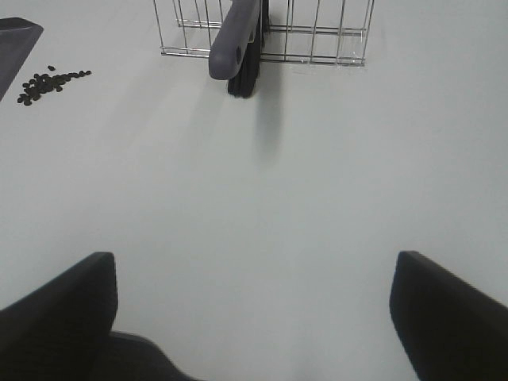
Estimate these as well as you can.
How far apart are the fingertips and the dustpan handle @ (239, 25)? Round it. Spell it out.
thirty-two centimetres
